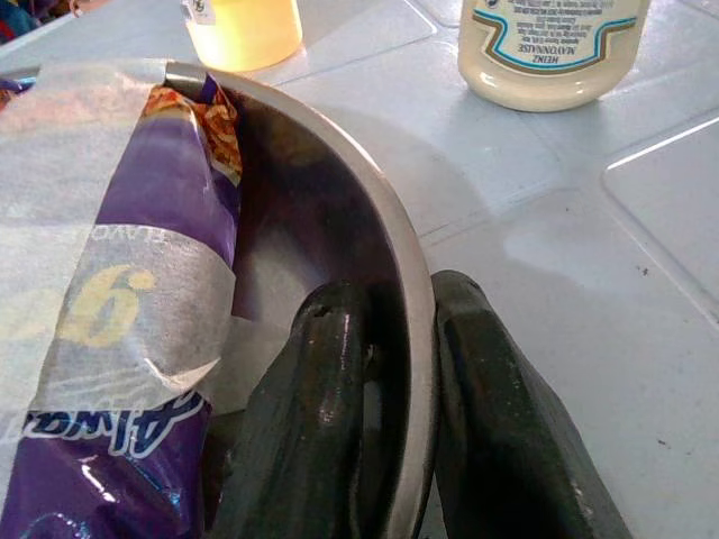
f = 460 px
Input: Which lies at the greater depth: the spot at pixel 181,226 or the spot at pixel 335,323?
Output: spot at pixel 181,226
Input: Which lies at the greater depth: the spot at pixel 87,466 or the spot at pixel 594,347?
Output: spot at pixel 594,347
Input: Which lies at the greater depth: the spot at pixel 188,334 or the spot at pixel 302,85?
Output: spot at pixel 302,85
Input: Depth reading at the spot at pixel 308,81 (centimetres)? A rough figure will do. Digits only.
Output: 19
